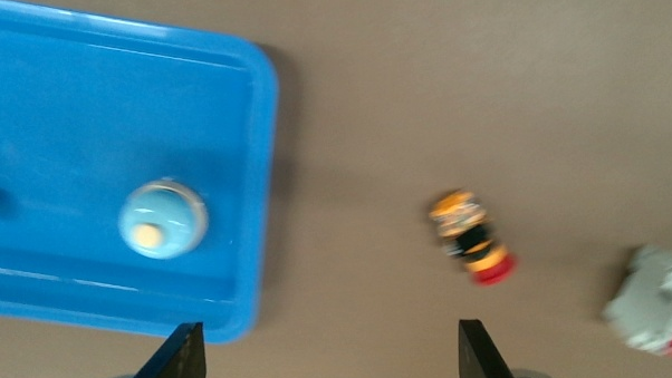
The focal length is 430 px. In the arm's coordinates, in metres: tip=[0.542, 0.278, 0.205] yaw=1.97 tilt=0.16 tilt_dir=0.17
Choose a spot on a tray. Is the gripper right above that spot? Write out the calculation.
Tray: pixel (115, 105)
Spot straight below the gripper: (353, 174)
Error right in the picture ≈ -0.191 m
Error up in the picture ≈ 0.061 m
Picture right, in the arm's axes = (cos(yaw), sin(yaw)) = (cos(1.97), sin(1.97)) = (-0.389, 0.921)
Picture up, in the arm's axes = (-sin(yaw), cos(yaw)) = (-0.921, -0.389)
Move = error right · picture right + error up · picture up = -0.191 · (-0.389, 0.921) + 0.061 · (-0.921, -0.389) = (0.018, -0.200) m
Goal = tip + move = (0.542, 0.278) + (0.018, -0.200) = (0.560, 0.078) m
Distance to move = √(0.018² + (-0.200)²) = 0.201 m
Lined up (within 0.02 m)? 0.201 ≥ 0.02, so no
